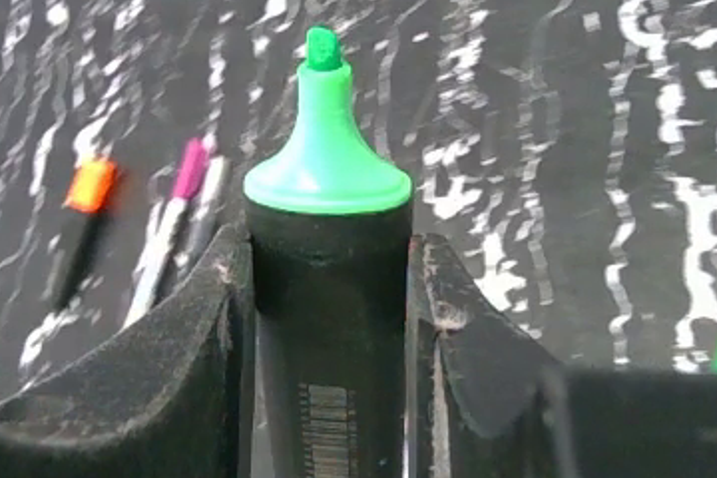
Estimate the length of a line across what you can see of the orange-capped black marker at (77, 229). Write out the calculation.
Real span ≈ 11.0 cm
Edge pixels: (54, 310), (99, 157)
Apparent span = √((99 - 54)² + (310 - 157)²) = 159 px
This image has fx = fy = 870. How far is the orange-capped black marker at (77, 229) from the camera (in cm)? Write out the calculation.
Depth = focal length · real span / apparent span = 870 · 11.0 / 159 = 60.2 cm
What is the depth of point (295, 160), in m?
0.133
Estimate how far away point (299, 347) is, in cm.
14.3
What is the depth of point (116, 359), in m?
0.089
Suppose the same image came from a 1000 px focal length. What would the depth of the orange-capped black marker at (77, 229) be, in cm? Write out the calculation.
Depth = focal length · real span / apparent span = 1000 · 11.0 / 159 = 69.2 cm
